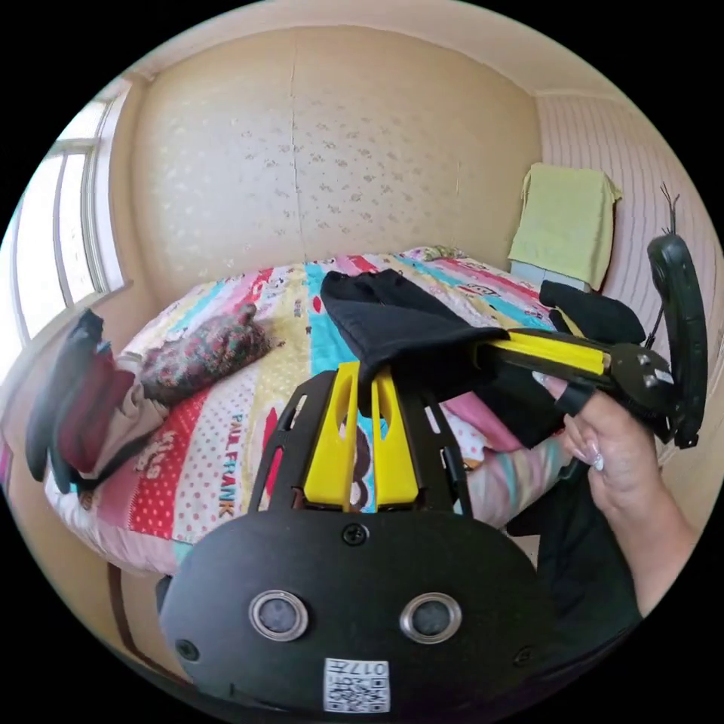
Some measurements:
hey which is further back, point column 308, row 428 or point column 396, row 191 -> point column 396, row 191
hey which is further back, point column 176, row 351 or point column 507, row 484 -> point column 176, row 351
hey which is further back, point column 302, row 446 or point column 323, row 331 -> point column 323, row 331
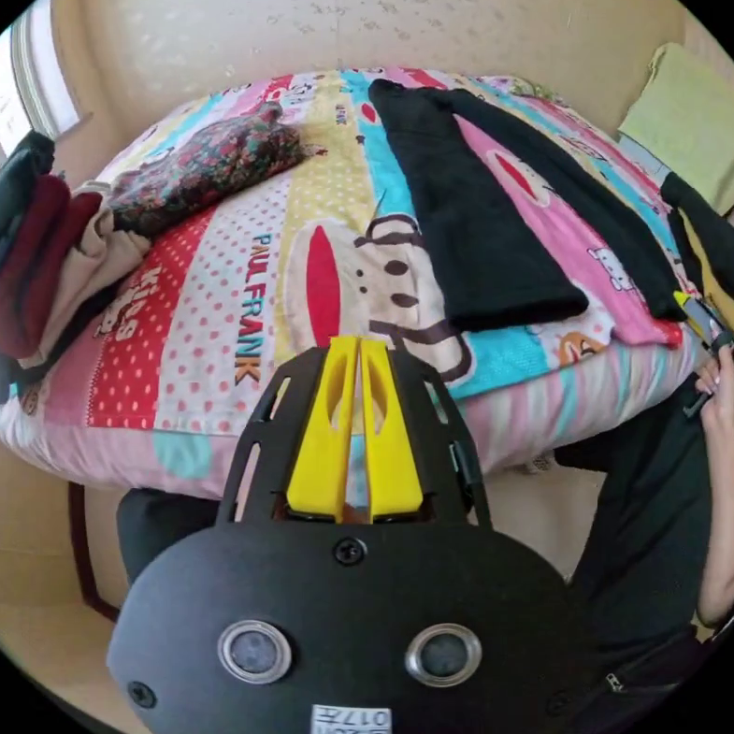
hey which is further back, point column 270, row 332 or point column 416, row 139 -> point column 416, row 139
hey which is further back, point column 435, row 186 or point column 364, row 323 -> point column 435, row 186
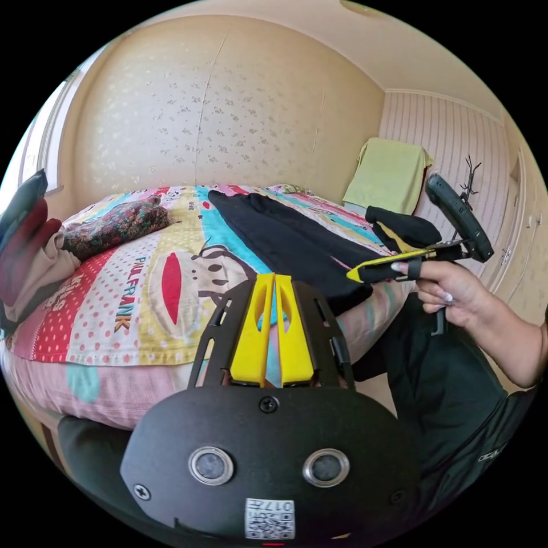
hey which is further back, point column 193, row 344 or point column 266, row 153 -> point column 266, row 153
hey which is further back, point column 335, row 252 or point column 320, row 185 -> point column 320, row 185
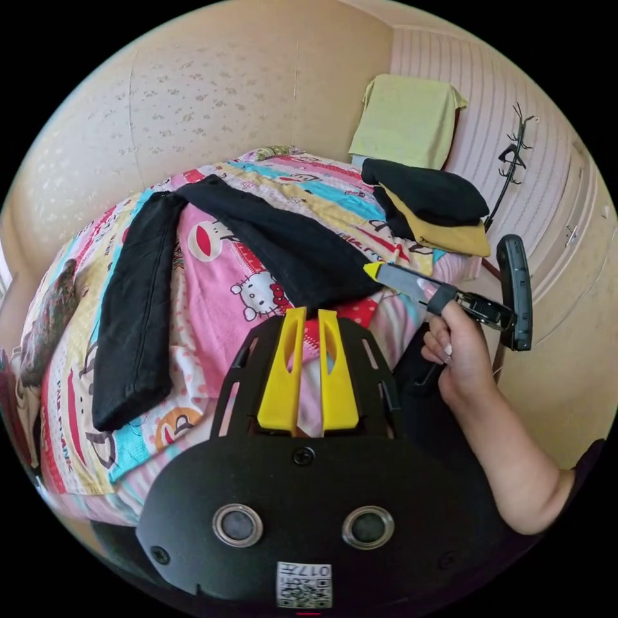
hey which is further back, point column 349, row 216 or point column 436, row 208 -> point column 349, row 216
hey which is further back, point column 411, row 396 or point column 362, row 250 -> point column 362, row 250
